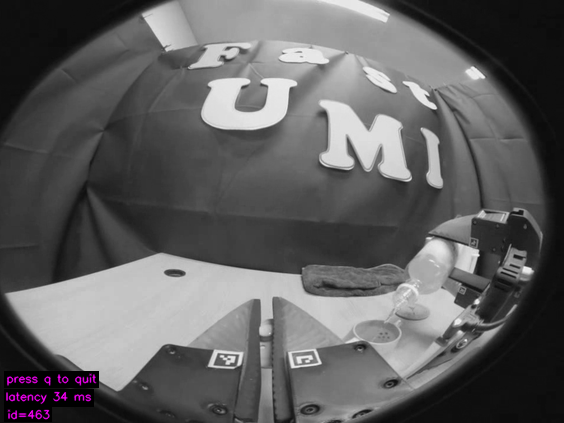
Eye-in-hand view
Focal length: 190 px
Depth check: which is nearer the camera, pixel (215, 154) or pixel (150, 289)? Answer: Pixel (150, 289).
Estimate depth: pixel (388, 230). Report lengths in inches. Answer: Around 23.5 inches.
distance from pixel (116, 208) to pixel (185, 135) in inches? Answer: Around 16.6 inches.
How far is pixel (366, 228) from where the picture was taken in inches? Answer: Around 23.3 inches.
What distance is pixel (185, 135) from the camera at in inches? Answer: Around 21.8 inches.
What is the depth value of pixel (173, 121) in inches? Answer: Around 21.6 inches.
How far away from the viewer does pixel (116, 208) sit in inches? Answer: Around 20.3 inches.
